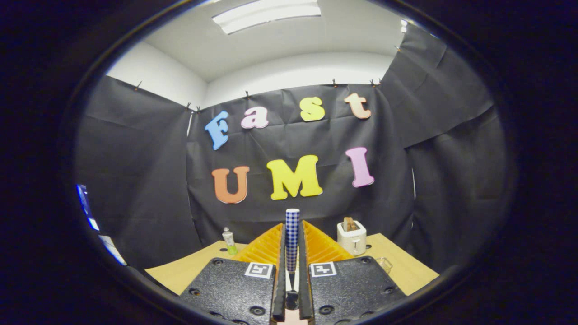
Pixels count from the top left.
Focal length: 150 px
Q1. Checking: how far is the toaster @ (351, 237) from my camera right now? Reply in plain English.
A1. 54.5 centimeters, roughly.

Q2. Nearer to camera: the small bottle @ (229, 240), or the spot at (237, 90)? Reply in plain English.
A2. the small bottle @ (229, 240)

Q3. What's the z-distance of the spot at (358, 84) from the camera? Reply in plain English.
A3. 108.3 centimeters, roughly.

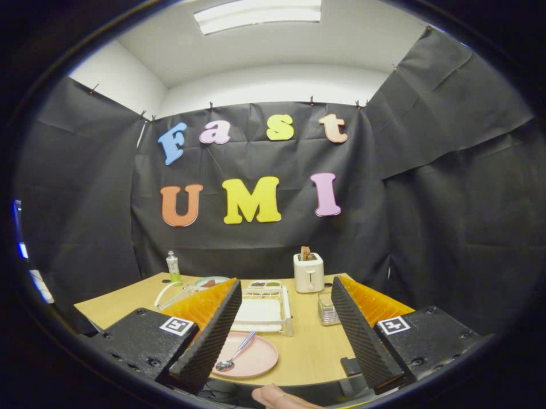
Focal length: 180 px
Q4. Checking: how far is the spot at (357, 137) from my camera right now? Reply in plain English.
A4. 115.7 centimeters, roughly.

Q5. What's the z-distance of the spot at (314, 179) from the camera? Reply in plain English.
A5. 113.0 centimeters, roughly.

